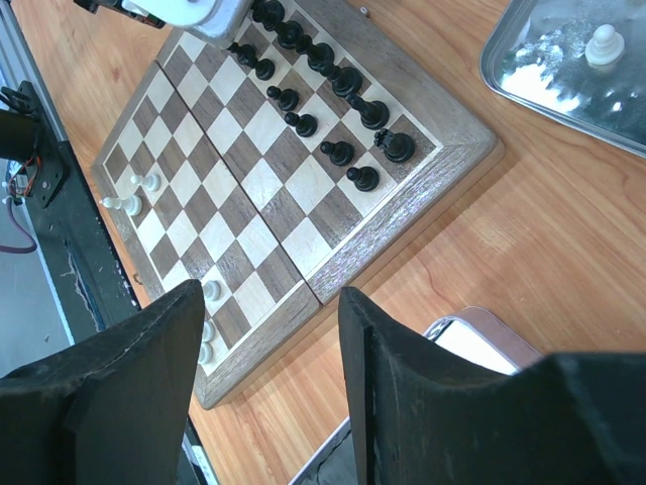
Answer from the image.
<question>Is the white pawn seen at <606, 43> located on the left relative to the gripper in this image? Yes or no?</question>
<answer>no</answer>
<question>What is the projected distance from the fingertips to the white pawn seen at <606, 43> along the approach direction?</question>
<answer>The forward distance from the fingertips along the gripper's pointing direction to the white pawn seen at <606, 43> is 12.4 centimeters.</answer>
